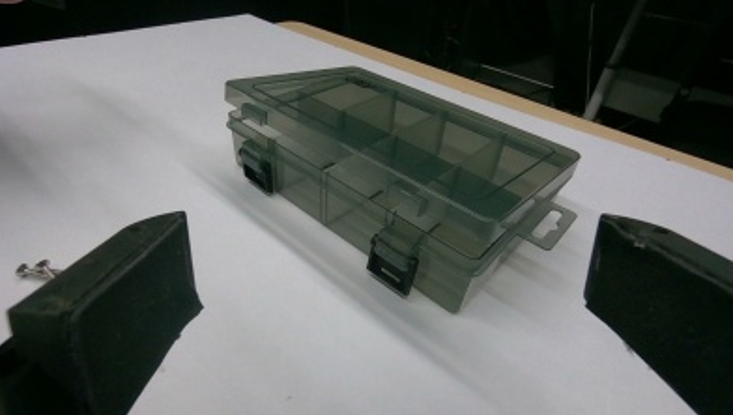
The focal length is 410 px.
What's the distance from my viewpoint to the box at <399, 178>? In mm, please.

195 mm

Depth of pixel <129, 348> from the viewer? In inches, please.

2.6 in

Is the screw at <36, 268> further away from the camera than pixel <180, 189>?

no

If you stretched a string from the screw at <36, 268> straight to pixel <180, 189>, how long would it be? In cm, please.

9.1 cm

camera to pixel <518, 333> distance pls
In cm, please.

20.6 cm

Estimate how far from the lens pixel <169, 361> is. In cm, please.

17.6 cm

